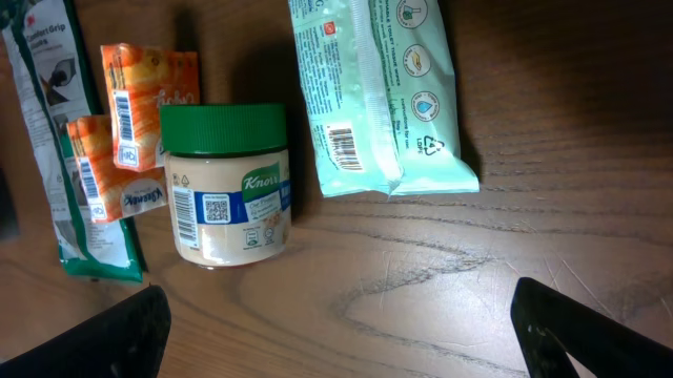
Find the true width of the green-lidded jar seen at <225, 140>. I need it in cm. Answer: about 6 cm
